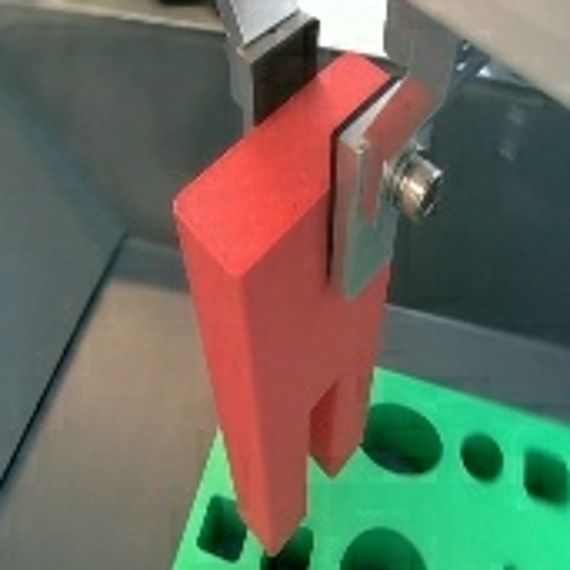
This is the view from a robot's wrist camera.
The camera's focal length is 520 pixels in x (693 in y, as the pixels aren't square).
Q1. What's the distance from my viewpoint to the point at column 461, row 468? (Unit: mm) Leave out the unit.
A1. 318

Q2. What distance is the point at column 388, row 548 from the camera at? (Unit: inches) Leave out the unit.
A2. 12.3

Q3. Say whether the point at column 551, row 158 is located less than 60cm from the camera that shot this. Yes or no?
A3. yes

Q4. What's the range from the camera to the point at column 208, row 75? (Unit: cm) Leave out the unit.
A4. 40.2

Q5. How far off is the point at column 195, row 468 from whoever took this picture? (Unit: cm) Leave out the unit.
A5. 37.5

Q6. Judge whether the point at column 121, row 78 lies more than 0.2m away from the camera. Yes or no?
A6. yes

